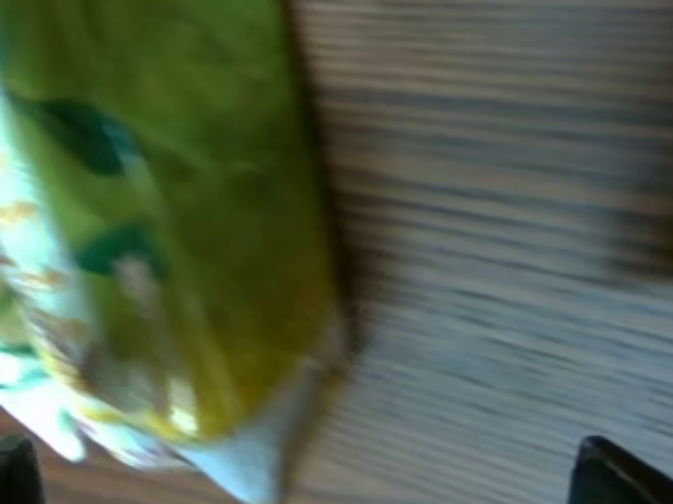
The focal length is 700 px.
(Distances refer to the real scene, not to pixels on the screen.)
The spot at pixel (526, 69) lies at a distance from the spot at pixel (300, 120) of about 38 millimetres.
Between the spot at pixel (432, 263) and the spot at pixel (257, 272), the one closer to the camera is the spot at pixel (257, 272).
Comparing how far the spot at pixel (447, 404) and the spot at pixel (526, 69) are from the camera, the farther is the spot at pixel (447, 404).
